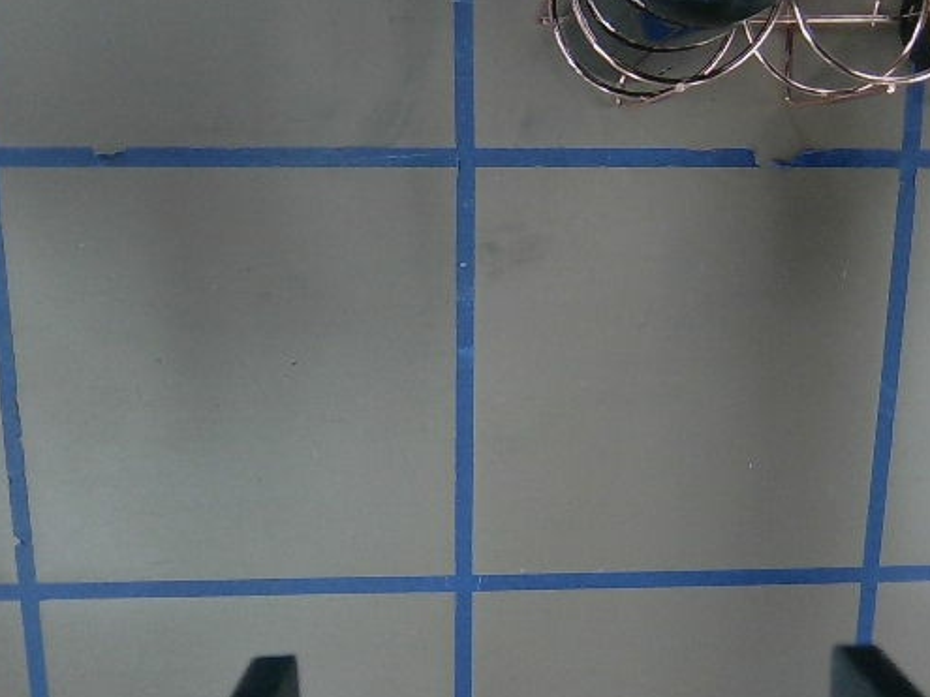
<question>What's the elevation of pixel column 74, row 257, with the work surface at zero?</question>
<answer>About 0.0 cm</answer>
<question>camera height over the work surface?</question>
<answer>About 46.4 cm</answer>
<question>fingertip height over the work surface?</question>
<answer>About 32.0 cm</answer>
